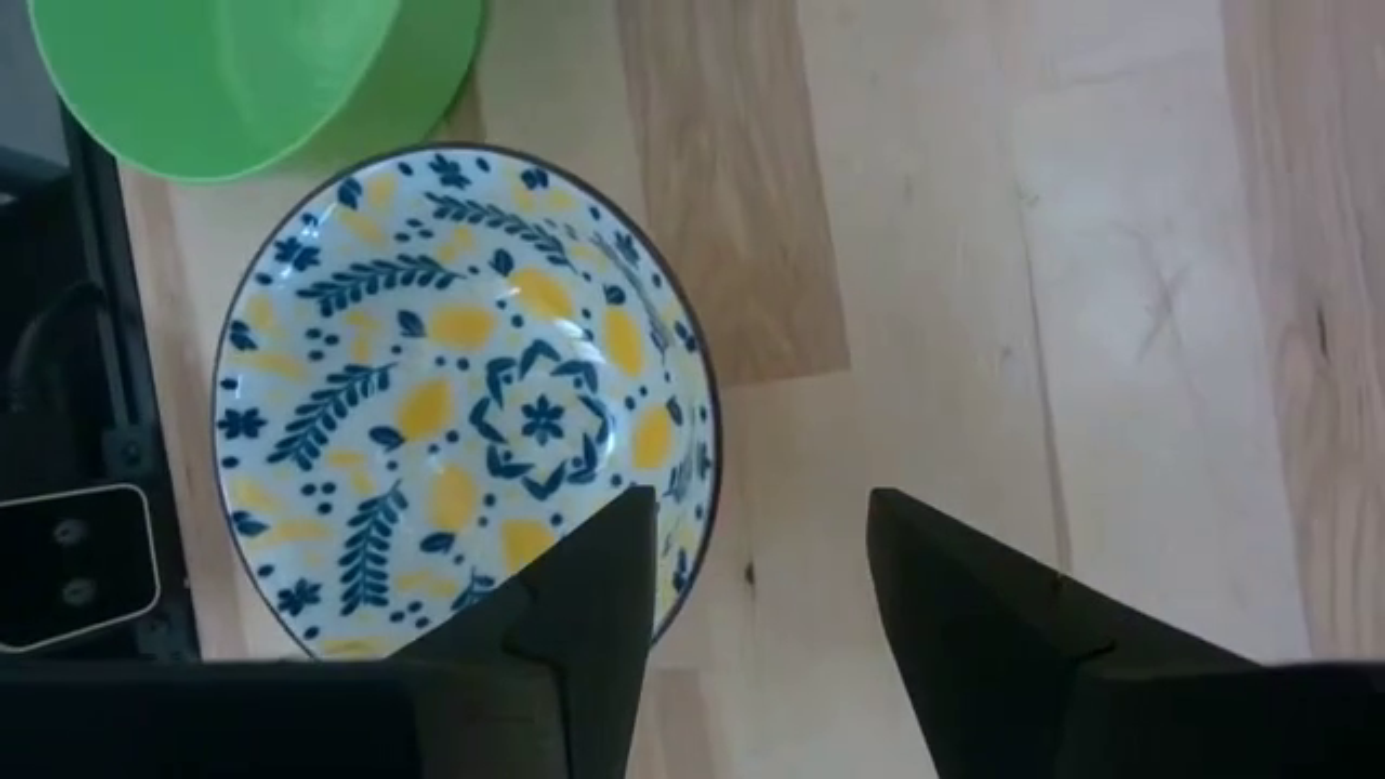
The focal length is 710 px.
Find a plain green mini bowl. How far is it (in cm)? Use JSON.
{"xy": [223, 89], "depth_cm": 21.6}
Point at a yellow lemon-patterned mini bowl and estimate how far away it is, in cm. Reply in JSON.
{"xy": [464, 386], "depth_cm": 19.4}
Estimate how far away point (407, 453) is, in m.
0.192
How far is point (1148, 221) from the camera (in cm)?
15.5
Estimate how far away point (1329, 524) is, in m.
0.149
